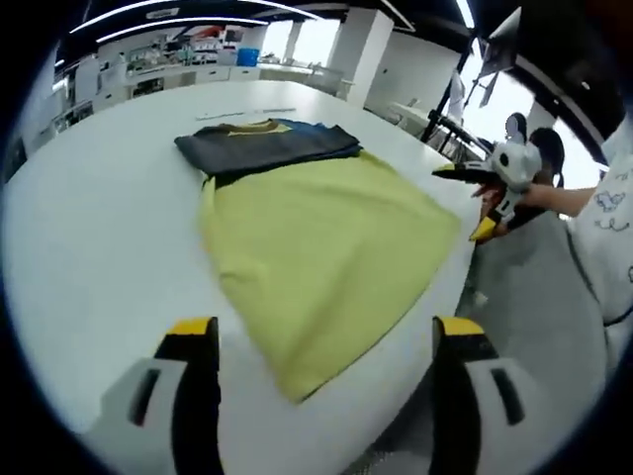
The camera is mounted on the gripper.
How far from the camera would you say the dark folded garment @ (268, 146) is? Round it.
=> I'd estimate 0.32 meters.
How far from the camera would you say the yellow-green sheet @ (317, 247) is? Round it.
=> I'd estimate 0.21 meters.
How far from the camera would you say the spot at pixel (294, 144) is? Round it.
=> I'd estimate 0.35 meters.
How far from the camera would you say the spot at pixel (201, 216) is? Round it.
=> I'd estimate 0.20 meters.
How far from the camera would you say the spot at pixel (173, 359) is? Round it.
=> I'd estimate 0.06 meters.
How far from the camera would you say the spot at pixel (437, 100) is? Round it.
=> I'd estimate 3.37 meters.
